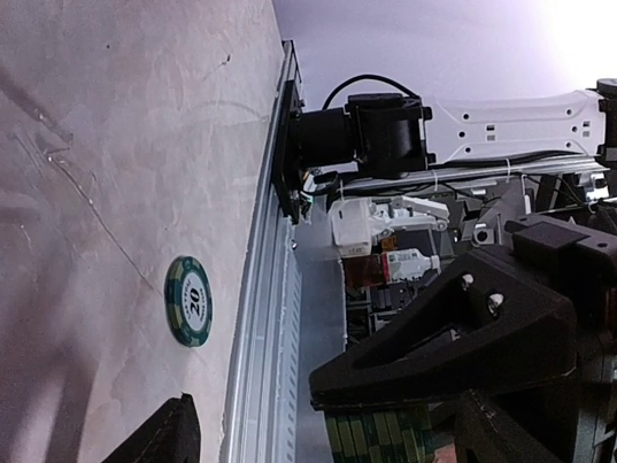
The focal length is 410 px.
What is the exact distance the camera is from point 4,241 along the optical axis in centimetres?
7.7

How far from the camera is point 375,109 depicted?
1.243 feet

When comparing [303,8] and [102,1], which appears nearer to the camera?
[102,1]

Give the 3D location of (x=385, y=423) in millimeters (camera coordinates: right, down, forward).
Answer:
(22, 56, 108)

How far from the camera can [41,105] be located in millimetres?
91

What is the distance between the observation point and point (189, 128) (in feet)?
0.626

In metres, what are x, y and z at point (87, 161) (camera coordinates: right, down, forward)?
(-0.069, -0.021, 0.112)

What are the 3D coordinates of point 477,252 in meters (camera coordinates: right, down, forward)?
(0.064, 0.008, 0.145)

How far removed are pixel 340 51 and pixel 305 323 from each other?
1.325 ft

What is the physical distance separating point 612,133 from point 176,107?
15.49 inches

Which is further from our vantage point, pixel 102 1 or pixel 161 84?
pixel 161 84

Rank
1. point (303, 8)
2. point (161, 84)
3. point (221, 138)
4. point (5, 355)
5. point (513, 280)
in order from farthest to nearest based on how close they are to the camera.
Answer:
1. point (303, 8)
2. point (221, 138)
3. point (161, 84)
4. point (513, 280)
5. point (5, 355)

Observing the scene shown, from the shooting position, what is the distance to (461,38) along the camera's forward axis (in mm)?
542

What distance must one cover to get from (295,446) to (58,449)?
0.883ft

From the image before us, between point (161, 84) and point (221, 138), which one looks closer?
point (161, 84)

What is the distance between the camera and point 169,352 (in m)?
0.150

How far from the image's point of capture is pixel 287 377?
1.048ft

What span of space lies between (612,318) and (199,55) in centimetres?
22.7

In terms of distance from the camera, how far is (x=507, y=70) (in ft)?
1.876

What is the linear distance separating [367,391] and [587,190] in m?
0.833

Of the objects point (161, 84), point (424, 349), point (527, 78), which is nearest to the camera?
point (424, 349)

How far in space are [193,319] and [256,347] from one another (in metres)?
0.098

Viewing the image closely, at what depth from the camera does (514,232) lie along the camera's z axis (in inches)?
5.20
